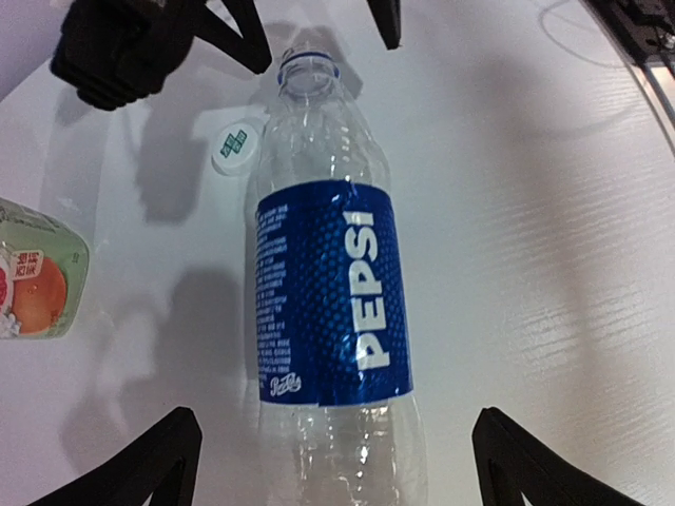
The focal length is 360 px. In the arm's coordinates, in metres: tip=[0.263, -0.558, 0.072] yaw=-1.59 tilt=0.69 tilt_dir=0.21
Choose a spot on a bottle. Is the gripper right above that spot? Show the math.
Bottle: at (333, 403)
Spot straight below the gripper: (362, 393)
Gap right in the image ≈ -0.003 m
Gap up in the image ≈ 0.006 m, ignoring height (the point only appears below the landing spot because of the viewpoint)
Image right, in the arm's axes = (cos(yaw), sin(yaw)) = (cos(-1.59), sin(-1.59)) = (-0.019, -1.000)
Image up, in the arm's axes = (-sin(yaw), cos(yaw)) = (1.000, -0.019)
Move = gap right · image right + gap up · image up = -0.003 · (-0.019, -1.000) + 0.006 · (1.000, -0.019) = (0.006, 0.003) m
New position = tip + move = (0.263, -0.558) + (0.006, 0.003) = (0.269, -0.555) m
Length of the move = √(0.006² + 0.003²) = 0.007 m
Lined up (within 0.02 m)? 0.007 < 0.02, so yes
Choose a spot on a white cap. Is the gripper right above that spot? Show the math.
White cap: at (235, 147)
Spot straight below the gripper: (362, 393)
Gap right in the image ≈ -0.071 m
Gap up in the image ≈ 0.133 m
Image right, in the arm's axes = (cos(yaw), sin(yaw)) = (cos(-1.59), sin(-1.59)) = (-0.019, -1.000)
Image up, in the arm's axes = (-sin(yaw), cos(yaw)) = (1.000, -0.019)
Move = gap right · image right + gap up · image up = -0.071 · (-0.019, -1.000) + 0.133 · (1.000, -0.019) = (0.134, 0.068) m
New position = tip + move = (0.263, -0.558) + (0.134, 0.068) = (0.397, -0.490) m
Length of the move = √(0.134² + 0.068²) = 0.150 m
Lined up (within 0.02 m)? 0.150 ≥ 0.02, so no
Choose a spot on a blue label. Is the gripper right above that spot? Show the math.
Blue label: at (329, 284)
Spot straight below the gripper: (362, 393)
Gap right in the image ≈ -0.004 m
Gap up in the image ≈ 0.045 m
Image right, in the arm's axes = (cos(yaw), sin(yaw)) = (cos(-1.59), sin(-1.59)) = (-0.019, -1.000)
Image up, in the arm's axes = (-sin(yaw), cos(yaw)) = (1.000, -0.019)
Move = gap right · image right + gap up · image up = -0.004 · (-0.019, -1.000) + 0.045 · (1.000, -0.019) = (0.045, 0.003) m
New position = tip + move = (0.263, -0.558) + (0.045, 0.003) = (0.308, -0.555) m
Length of the move = √(0.045² + 0.003²) = 0.045 m
Lined up (within 0.02 m)? 0.045 ≥ 0.02, so no
